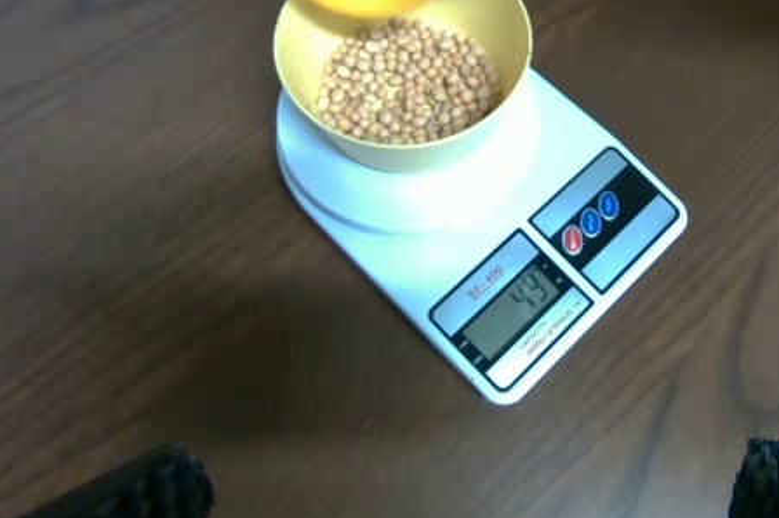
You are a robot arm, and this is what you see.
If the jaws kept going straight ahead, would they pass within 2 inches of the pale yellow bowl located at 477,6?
no

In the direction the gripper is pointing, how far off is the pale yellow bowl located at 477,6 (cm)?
approx. 25.3 centimetres

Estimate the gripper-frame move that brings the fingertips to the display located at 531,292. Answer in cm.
right 2.9 centimetres, down 5.9 centimetres, forward 18.6 centimetres

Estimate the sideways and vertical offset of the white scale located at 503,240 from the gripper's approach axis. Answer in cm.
right 1.5 centimetres, down 3.7 centimetres

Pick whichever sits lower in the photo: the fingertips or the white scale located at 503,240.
the fingertips

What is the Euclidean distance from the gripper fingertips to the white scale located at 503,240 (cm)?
approx. 20.6 centimetres

